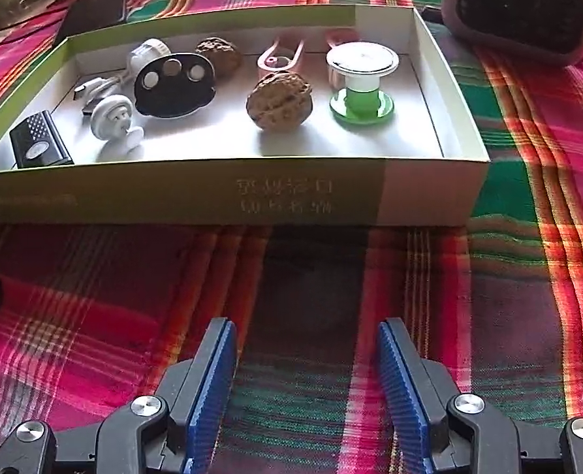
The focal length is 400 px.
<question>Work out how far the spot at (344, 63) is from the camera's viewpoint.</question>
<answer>17.2 cm.</answer>
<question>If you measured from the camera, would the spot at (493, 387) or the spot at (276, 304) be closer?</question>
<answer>The spot at (493, 387) is closer to the camera.</answer>
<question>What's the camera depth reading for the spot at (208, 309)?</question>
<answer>Roughly 13.8 cm from the viewpoint.</answer>
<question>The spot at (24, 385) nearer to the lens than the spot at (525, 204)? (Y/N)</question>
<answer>Y</answer>
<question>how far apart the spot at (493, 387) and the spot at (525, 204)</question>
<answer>Around 8.6 cm.</answer>
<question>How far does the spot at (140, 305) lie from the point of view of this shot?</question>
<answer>Its depth is about 14.0 cm.</answer>
